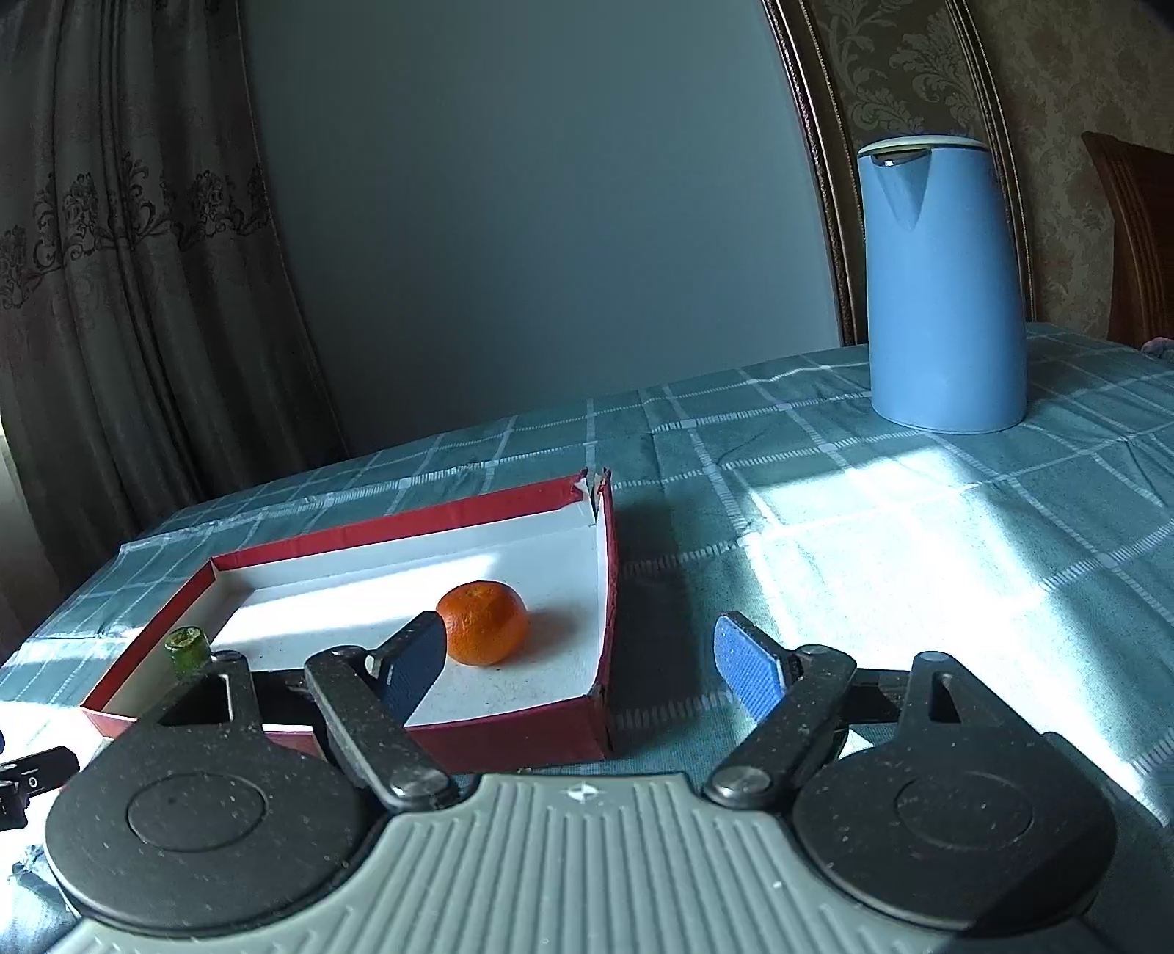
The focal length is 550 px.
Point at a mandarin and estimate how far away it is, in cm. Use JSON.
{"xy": [483, 623], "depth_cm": 24.1}
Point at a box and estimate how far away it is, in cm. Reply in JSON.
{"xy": [507, 734], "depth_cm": 17.9}
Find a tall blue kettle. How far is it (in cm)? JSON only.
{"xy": [943, 282], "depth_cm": 31.6}
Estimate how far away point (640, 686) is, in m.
0.217
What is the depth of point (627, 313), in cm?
106.2
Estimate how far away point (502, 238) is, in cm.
105.3
